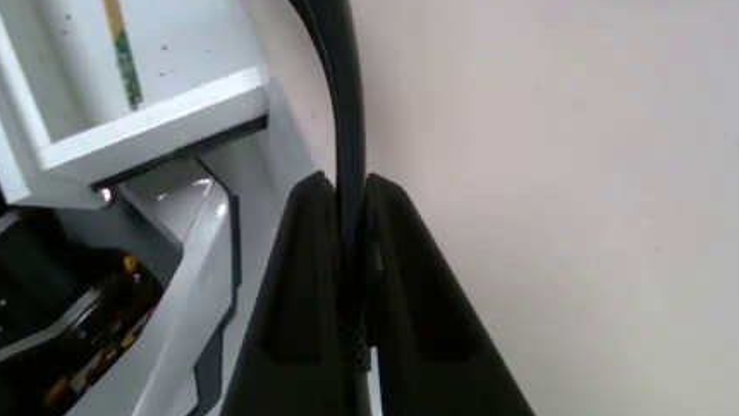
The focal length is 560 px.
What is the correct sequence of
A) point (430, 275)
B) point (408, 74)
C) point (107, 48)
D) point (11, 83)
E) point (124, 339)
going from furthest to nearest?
point (124, 339)
point (107, 48)
point (11, 83)
point (408, 74)
point (430, 275)

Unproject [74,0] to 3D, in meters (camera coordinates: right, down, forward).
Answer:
(-0.312, -0.219, 0.556)

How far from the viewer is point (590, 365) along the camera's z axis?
19.5 centimetres

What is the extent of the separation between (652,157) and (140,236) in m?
0.652

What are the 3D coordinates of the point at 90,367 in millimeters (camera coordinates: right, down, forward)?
(-386, 220, 730)

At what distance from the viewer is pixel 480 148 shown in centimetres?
18.9

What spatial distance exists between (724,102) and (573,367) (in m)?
0.107

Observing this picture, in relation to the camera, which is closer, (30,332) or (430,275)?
(430,275)

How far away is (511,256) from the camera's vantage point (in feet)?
0.623

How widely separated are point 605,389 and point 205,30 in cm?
51.6

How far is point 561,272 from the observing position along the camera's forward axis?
0.194m

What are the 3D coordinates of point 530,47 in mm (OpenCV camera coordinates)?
(52, -54, 193)

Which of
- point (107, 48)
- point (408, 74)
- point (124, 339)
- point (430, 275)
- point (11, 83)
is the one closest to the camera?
point (430, 275)

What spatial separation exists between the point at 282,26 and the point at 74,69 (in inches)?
19.13

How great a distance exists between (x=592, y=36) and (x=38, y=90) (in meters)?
0.438

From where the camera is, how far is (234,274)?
0.732 metres

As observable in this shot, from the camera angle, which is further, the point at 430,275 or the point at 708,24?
the point at 708,24

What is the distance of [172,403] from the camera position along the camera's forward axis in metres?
0.719

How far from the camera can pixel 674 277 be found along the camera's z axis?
20.3cm

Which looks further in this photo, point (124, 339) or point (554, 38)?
point (124, 339)

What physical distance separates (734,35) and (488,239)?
11.6 cm

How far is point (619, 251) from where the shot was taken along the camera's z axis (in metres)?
0.198

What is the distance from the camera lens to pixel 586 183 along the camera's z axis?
197 mm
